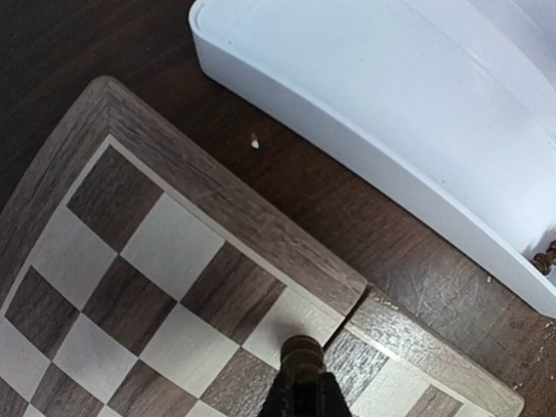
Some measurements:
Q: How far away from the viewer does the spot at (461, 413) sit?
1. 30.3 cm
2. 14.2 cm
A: 2
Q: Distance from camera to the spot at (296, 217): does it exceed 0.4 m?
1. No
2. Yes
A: 1
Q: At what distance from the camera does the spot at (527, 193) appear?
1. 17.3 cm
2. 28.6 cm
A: 1
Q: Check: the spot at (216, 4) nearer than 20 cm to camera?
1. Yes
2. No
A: 1
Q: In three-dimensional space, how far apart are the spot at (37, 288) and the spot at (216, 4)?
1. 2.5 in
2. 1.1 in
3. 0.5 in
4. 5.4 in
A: 4
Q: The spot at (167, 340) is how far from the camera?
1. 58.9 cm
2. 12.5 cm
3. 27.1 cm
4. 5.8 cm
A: 2
